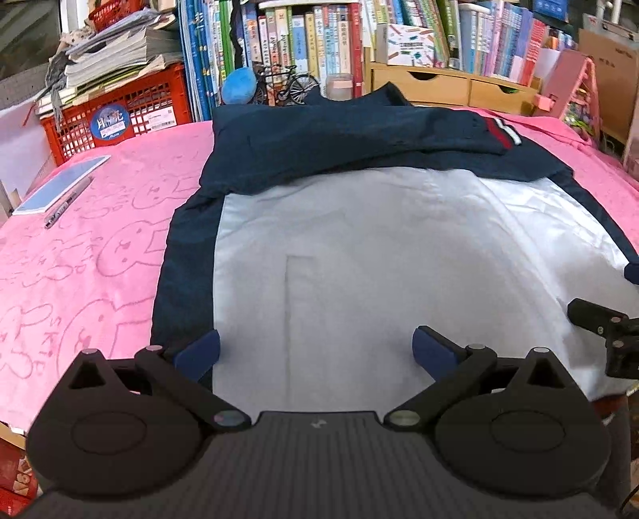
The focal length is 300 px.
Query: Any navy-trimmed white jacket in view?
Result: Yep.
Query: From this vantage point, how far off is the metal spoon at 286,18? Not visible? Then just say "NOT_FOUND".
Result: NOT_FOUND
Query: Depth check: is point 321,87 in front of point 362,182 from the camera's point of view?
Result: Nope.
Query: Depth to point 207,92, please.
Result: 50 centimeters.
